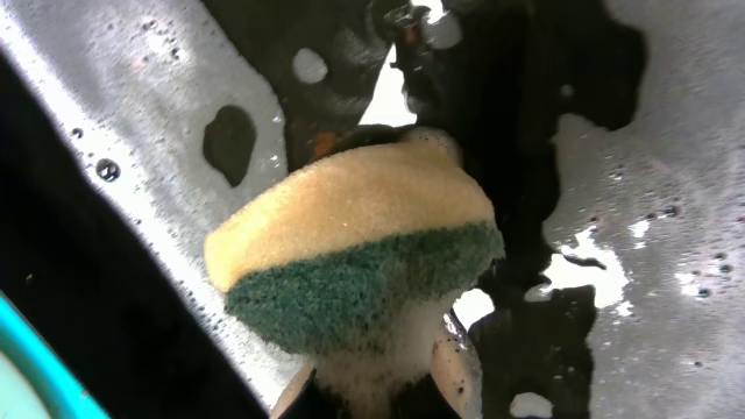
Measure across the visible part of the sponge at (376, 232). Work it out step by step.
Physical size ≈ 5.3 cm
Edges: (281, 347), (446, 149)
Size in pixels = √((446 - 281)² + (347 - 149)²) = 258 px
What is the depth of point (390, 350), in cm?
6.9
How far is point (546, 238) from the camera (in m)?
0.089
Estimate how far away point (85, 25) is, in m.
0.093
